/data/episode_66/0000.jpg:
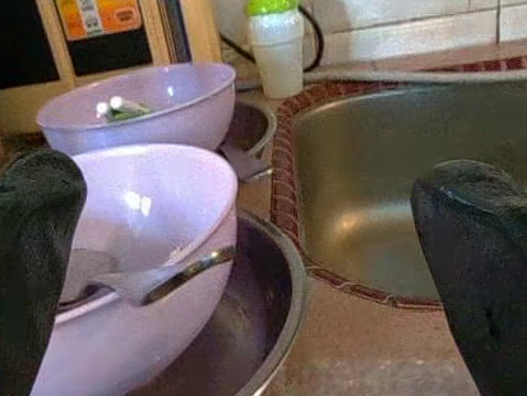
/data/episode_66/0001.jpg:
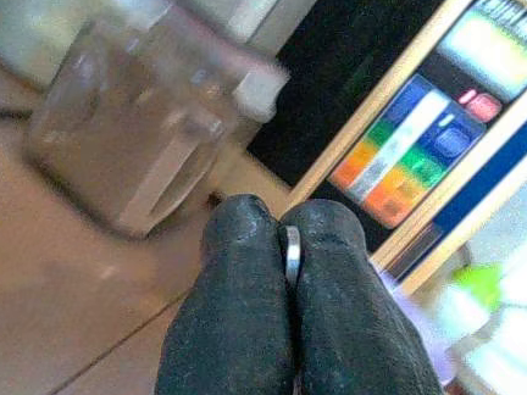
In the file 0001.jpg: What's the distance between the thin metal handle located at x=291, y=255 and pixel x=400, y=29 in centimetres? 34.2
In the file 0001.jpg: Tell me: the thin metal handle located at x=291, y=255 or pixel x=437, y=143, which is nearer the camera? thin metal handle located at x=291, y=255
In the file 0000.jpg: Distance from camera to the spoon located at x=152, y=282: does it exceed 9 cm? Yes
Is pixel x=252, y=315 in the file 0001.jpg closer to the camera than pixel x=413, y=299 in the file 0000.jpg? Yes
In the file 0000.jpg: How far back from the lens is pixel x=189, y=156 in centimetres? 23.6
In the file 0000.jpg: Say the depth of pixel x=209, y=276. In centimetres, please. 17.4
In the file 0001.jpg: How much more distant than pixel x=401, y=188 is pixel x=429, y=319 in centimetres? 7.6
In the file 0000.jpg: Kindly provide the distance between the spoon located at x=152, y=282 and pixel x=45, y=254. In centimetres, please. 6.6
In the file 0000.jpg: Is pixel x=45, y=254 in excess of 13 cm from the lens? No
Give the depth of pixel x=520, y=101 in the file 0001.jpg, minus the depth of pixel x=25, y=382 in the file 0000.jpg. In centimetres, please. 29.0
